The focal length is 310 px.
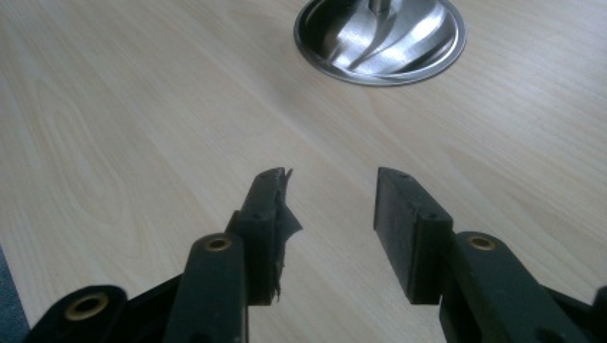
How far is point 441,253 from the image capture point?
2.86 inches

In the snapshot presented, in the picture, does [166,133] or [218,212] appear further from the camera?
[166,133]

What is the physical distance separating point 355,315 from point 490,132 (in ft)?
0.496

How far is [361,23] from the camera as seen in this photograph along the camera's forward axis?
25.6cm

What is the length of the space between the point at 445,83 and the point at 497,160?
7.1 cm

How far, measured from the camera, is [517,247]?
173mm

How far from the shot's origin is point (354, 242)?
18.1 centimetres

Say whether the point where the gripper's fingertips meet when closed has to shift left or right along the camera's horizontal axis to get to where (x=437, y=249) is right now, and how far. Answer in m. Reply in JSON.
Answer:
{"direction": "right", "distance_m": 0.023}

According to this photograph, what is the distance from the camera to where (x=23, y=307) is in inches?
6.90

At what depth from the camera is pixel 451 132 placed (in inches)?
8.37

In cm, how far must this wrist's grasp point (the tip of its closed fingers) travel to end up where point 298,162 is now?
9.9

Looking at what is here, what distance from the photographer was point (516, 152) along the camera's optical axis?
202mm

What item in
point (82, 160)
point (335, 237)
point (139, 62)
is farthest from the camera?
point (139, 62)

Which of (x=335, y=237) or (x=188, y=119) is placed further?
(x=188, y=119)

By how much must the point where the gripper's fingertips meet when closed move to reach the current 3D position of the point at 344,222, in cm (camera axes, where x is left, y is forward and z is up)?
(-1.6, 7.5, -2.4)

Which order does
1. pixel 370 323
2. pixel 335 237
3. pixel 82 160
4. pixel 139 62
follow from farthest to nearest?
pixel 139 62, pixel 82 160, pixel 335 237, pixel 370 323

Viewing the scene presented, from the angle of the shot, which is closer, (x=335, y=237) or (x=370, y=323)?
(x=370, y=323)

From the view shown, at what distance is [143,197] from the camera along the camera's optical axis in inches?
8.03

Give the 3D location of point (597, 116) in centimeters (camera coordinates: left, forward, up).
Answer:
(-20.1, 21.1, 3.7)

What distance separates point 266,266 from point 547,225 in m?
0.182

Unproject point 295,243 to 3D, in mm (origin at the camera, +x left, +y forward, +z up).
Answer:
(4, 183, -43)

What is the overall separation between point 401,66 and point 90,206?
24.3 centimetres

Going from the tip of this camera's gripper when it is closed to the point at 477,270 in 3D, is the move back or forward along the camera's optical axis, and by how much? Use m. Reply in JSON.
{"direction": "back", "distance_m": 0.053}

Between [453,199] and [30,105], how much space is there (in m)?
0.328

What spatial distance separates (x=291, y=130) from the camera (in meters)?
0.222

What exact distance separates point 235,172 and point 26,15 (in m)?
0.301

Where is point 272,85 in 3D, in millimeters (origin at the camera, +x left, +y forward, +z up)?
(24, 245, 68)
